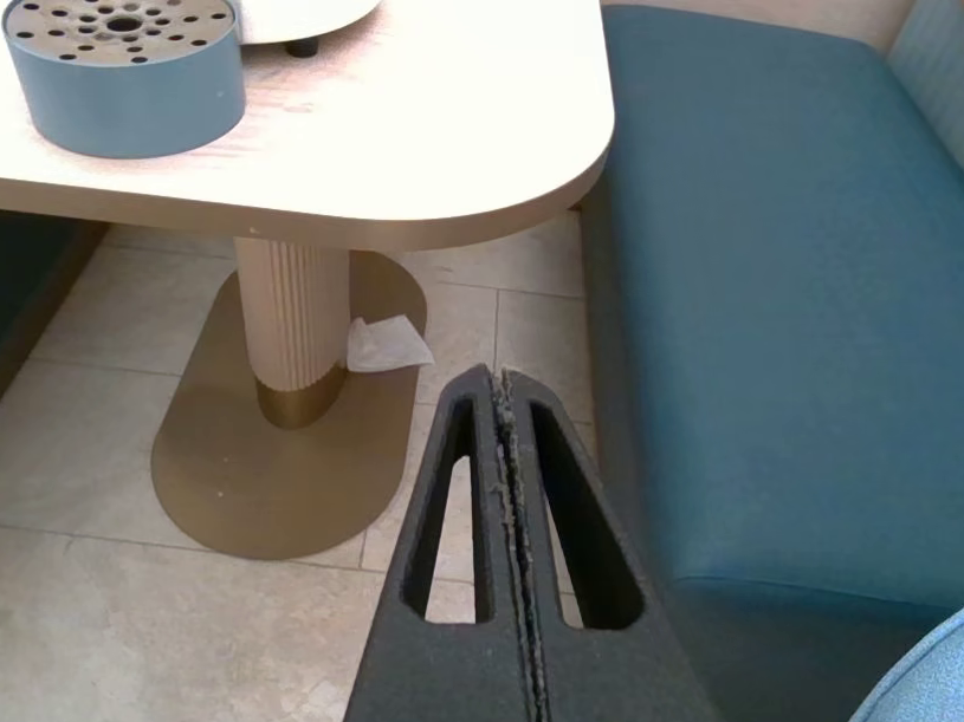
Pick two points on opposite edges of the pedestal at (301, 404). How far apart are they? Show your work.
Real span ≈ 37.8 cm
Edge pixels: (180, 384), (409, 422)
Apparent span = √((409 − 180)² + (422 − 384)²) = 232 px
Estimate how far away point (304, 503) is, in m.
1.095
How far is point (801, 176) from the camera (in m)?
0.981
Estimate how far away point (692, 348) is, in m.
0.765
